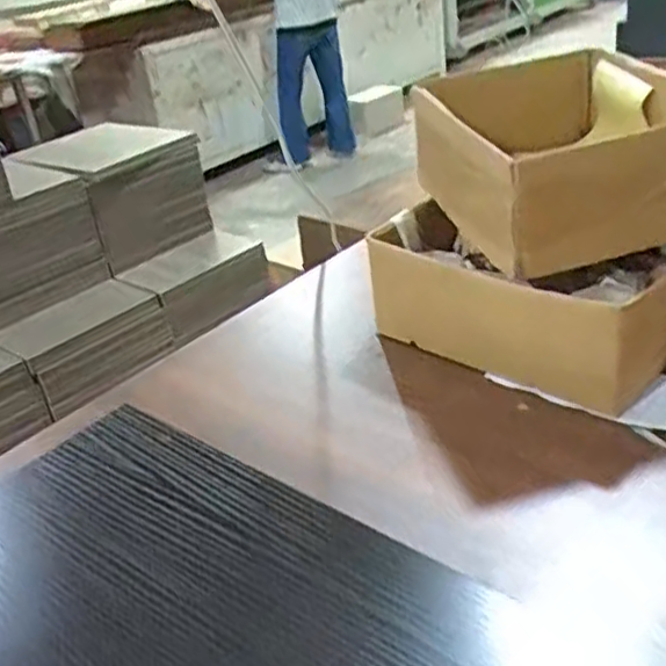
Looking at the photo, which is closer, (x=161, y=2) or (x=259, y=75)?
(x=161, y=2)

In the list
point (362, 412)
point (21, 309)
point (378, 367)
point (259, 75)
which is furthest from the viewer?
point (259, 75)

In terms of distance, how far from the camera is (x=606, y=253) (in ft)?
2.362

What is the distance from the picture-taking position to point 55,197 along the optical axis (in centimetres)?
151.3

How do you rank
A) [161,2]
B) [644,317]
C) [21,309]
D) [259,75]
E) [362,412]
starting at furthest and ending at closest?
[259,75]
[161,2]
[21,309]
[362,412]
[644,317]

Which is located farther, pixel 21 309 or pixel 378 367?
pixel 21 309

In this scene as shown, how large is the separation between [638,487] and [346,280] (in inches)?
16.95

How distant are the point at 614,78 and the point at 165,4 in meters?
2.031

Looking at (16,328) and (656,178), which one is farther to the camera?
(16,328)

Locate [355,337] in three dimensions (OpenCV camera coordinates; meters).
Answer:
(0.026, 0.005, 0.875)

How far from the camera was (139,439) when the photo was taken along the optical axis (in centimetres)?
63.4

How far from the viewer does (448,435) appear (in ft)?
2.544

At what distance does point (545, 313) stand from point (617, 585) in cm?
25.7

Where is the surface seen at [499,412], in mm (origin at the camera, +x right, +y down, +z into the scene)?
(164, 78, 763)

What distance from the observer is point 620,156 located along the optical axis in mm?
657

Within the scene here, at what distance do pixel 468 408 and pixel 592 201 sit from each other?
234 millimetres

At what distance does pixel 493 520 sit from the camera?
0.630m

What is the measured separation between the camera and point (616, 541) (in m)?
0.612

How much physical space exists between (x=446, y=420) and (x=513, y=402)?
0.069 m

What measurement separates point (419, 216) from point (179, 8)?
206.8cm

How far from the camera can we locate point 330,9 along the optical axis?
8.845ft

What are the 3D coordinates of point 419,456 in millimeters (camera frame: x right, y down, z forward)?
(77, 109, 688)

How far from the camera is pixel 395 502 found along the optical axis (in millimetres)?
673
